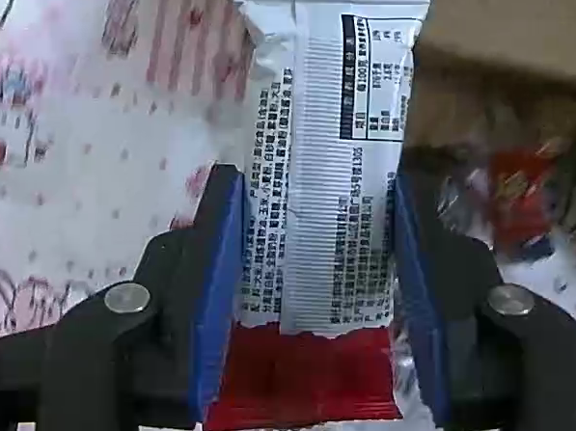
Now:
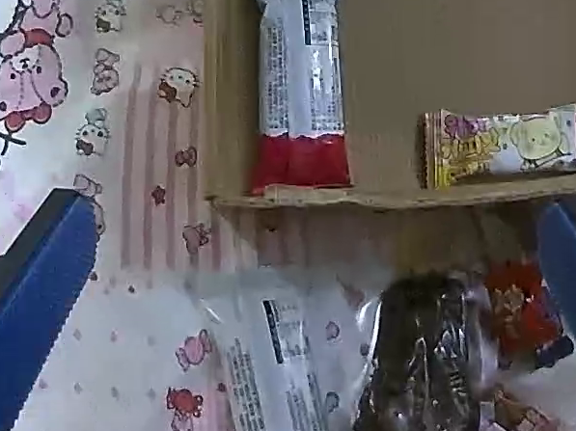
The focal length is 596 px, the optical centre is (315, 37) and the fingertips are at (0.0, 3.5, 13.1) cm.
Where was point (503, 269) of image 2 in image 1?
[508, 157]
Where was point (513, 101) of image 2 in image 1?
out of view
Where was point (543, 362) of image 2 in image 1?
[527, 256]
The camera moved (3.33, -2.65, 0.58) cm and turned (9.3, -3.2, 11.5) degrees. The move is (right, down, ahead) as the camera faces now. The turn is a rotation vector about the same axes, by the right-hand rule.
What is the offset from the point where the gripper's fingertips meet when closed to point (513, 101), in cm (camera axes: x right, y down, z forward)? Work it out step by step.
Match in image 1: out of view, so can't triangulate
Estimated depth ≈ 28.9 cm
Right of the camera ≈ 10.0 cm
Down from the camera ≈ 3.3 cm
From the fingertips = (right, down, depth) - fingertips = (10.0, 3.3, 28.9) - (0.0, 3.5, 13.1) = (10.0, -0.2, 15.8) cm
Between the fingers? no
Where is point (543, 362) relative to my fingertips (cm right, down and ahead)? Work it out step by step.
Match in image 1: (527, 256)
Lens distortion: too large to triangulate
Estimated depth ≈ 22.5 cm
Right of the camera ≈ 10.3 cm
Down from the camera ≈ 14.6 cm
From the fingertips = (right, down, depth) - fingertips = (10.3, 14.6, 22.5) - (0.0, 3.5, 13.1) = (10.3, 11.1, 9.4) cm
Between the fingers? no
